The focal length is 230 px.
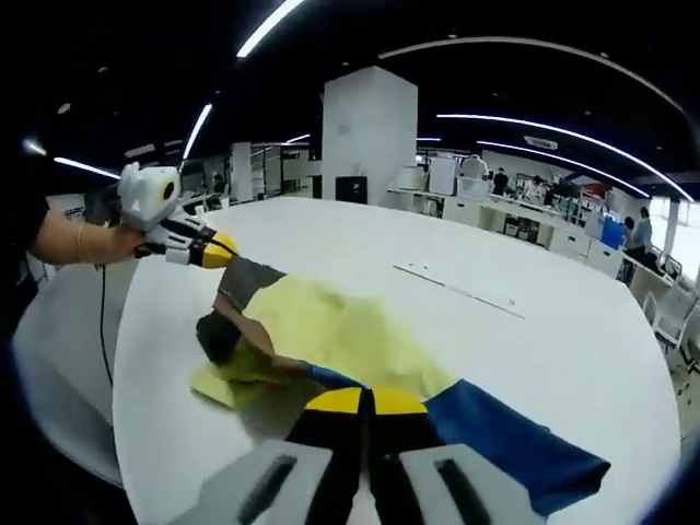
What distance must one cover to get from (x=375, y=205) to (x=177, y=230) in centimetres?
271.5

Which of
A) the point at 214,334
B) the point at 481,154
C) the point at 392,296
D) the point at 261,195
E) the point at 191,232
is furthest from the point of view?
the point at 261,195

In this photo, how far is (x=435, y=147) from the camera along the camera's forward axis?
5.333 m

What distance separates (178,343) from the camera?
0.238 m

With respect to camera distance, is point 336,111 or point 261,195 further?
point 261,195

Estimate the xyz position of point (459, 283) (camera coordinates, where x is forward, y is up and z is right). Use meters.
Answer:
(0.423, -0.007, 0.191)

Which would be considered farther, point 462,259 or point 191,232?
point 462,259

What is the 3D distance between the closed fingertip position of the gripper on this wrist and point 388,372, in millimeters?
76

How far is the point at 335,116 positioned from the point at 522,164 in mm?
4892

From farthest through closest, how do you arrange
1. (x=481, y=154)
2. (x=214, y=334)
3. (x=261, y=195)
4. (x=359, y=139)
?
1. (x=261, y=195)
2. (x=481, y=154)
3. (x=359, y=139)
4. (x=214, y=334)

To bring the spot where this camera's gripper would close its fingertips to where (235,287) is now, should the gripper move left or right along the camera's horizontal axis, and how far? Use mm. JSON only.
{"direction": "left", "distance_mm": 149}

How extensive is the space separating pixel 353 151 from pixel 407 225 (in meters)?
2.227

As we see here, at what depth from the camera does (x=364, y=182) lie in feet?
8.257

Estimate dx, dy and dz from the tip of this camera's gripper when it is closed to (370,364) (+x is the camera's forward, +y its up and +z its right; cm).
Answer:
(7.8, -2.4, -0.4)

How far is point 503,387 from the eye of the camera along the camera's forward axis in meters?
0.203

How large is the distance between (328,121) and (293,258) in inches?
120.19

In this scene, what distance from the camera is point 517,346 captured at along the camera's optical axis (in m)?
0.260

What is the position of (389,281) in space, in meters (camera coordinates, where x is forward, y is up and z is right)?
(0.428, -0.003, 0.051)

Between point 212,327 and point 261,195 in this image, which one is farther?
point 261,195

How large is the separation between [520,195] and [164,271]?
5.926m

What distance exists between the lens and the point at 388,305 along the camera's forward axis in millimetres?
352

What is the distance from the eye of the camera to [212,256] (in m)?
0.220

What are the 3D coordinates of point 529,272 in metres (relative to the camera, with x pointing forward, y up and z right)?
(0.492, 0.019, 0.442)

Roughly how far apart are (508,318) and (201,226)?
0.461m

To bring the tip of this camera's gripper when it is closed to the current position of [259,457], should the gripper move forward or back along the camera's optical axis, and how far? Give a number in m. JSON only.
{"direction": "back", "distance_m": 0.080}

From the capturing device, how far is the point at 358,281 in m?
0.424

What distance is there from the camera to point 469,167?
11.012 ft
